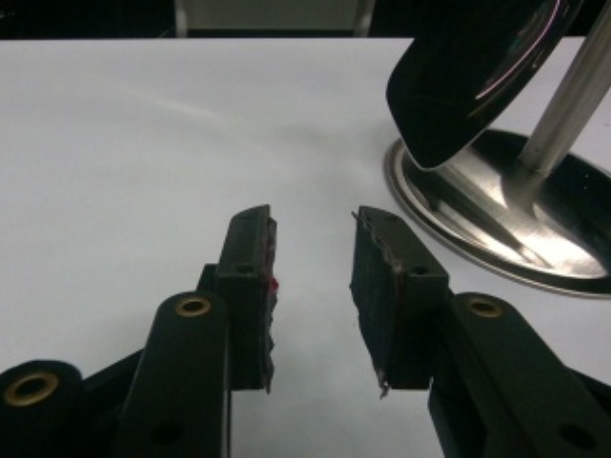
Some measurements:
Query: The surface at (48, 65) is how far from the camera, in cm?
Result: 28.5 cm
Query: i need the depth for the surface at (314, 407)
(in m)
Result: 0.129 m
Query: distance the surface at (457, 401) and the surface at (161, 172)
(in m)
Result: 0.182 m
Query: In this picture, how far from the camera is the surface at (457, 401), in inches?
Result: 2.7 in
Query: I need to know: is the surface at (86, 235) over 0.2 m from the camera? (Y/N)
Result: N
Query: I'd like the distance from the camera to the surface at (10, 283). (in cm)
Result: 14.6 cm
